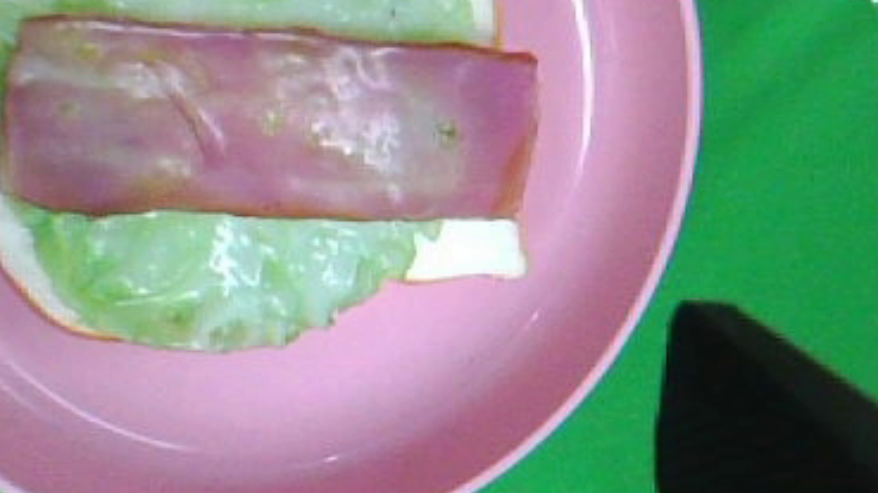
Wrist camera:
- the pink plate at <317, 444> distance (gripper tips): 19.4 centimetres
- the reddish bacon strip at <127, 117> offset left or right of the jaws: Left: 3.5 centimetres
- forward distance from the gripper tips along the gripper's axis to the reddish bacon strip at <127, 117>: 13.8 centimetres
